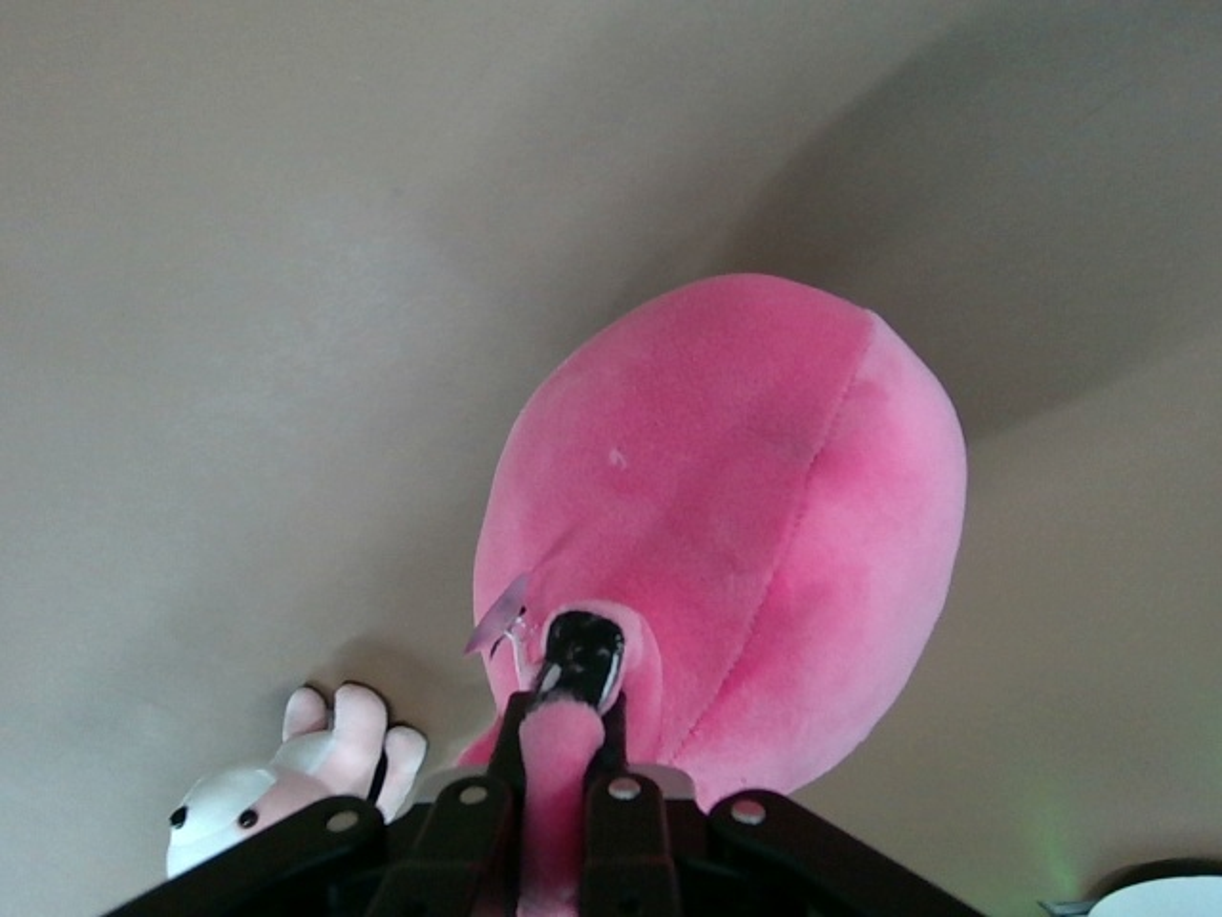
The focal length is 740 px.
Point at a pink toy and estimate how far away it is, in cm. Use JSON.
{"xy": [732, 478], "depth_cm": 17.4}
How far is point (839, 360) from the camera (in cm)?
17.8
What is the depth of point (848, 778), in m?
0.521
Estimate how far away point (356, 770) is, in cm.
53.5
